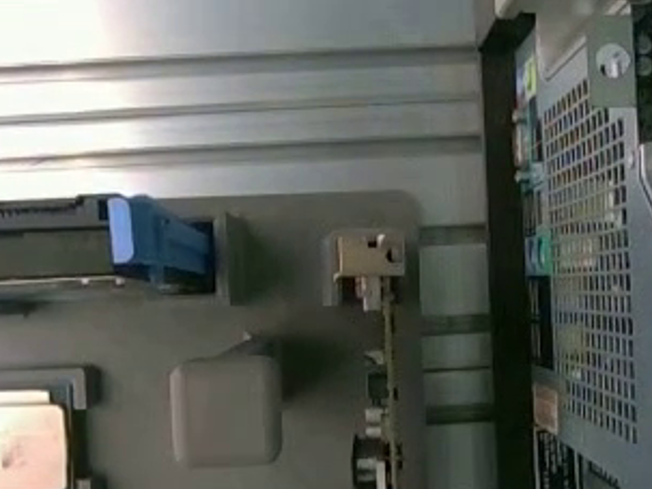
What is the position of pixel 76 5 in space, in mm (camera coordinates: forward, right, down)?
(387, -109, -104)

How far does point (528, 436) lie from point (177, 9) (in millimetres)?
241

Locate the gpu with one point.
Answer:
[373,406]

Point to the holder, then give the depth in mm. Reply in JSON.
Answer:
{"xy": [151, 328], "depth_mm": 370}

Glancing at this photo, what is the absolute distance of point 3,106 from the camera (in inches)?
15.17

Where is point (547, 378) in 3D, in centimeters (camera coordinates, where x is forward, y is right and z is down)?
(32.8, 8.8, 5.3)

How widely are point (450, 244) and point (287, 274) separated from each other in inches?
2.90

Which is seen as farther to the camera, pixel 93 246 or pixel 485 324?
pixel 485 324

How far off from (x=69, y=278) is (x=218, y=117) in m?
0.174

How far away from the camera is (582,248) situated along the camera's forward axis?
279mm

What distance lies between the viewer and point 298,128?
1.249ft

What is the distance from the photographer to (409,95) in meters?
0.380

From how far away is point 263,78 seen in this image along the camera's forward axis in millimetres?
383

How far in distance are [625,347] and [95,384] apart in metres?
0.228

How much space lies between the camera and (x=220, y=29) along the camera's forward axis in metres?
0.384

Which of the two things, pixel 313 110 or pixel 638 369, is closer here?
pixel 638 369

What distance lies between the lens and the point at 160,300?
0.345 metres

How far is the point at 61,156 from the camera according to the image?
0.383 m

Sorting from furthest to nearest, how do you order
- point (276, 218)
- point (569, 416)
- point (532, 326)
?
point (276, 218), point (532, 326), point (569, 416)
